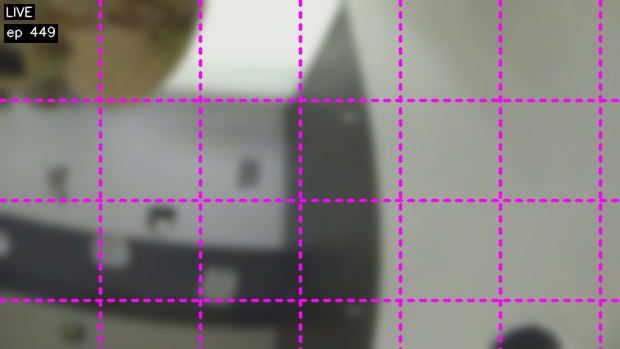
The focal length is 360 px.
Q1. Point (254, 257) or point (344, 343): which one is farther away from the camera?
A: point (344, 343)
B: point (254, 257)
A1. B

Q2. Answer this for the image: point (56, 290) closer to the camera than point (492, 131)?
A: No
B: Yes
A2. A

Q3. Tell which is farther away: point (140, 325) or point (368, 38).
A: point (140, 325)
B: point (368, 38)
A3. A

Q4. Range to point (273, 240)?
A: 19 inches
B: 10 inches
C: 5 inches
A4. A

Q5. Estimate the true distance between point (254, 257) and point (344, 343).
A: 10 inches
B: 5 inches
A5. A

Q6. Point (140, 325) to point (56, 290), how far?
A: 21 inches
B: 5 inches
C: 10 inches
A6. B

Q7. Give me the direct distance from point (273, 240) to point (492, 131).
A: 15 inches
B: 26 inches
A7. A

